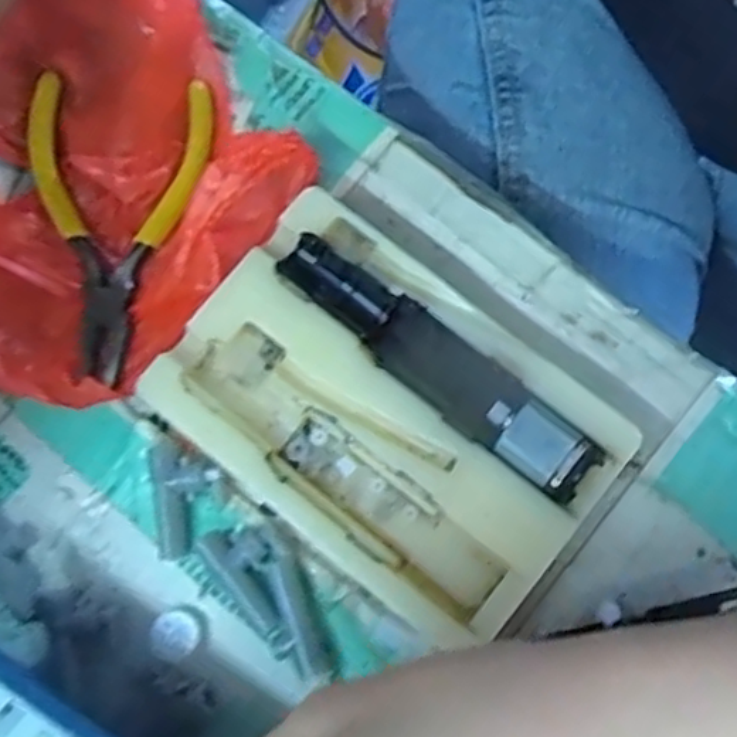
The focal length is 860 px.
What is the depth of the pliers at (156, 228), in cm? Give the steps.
Opposite edges: (46, 70), (114, 386)
Real size parallel to the image plane ≈ 11.3 cm
Apparent size = √((114 − 46)² + (386 − 70)²) = 323 px
Distance from the camera = focal length × real size ÷ apparent size = 860 × 11.3 ÷ 323 = 30.1 cm
